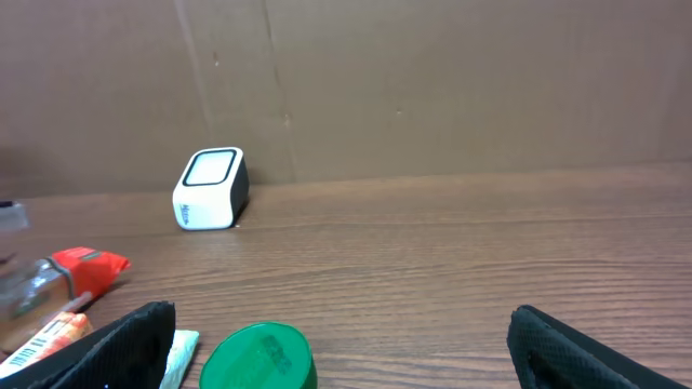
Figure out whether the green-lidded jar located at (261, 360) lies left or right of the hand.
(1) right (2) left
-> (2)
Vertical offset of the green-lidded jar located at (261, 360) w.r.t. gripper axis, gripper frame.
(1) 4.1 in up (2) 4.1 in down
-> (2)
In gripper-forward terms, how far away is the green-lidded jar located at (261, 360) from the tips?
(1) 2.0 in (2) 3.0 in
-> (2)
